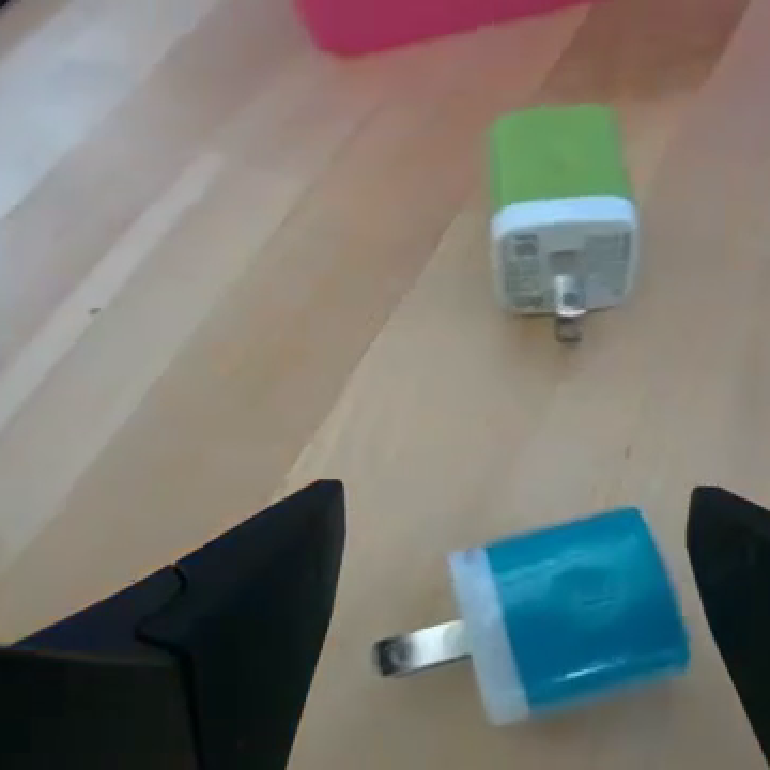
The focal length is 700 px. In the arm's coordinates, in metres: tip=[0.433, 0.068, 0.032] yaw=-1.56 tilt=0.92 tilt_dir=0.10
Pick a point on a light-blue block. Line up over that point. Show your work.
Light-blue block: at (578, 621)
Going straight down, the gripper lands at: (516, 537)
Gap right in the picture: about 0.009 m
Gap up in the picture: about -0.015 m
Picture right, in the arm's axes = (cos(yaw), sin(yaw)) = (cos(-1.56), sin(-1.56)) = (0.011, -1.000)
Picture up, in the arm's axes = (-sin(yaw), cos(yaw)) = (1.000, 0.011)
Move = gap right * picture right + gap up * picture up = 0.009 * (0.011, -1.000) + (-0.015) * (1.000, 0.011) = (-0.015, -0.009) m
New position = tip + move = (0.433, 0.068) + (-0.015, -0.009) = (0.418, 0.059) m
Length of the move = sqrt((-0.015)^2 + (-0.009)^2) = 0.017 m
Lined up before the move (within 0.02 m)? 0.017 < 0.02, so yes
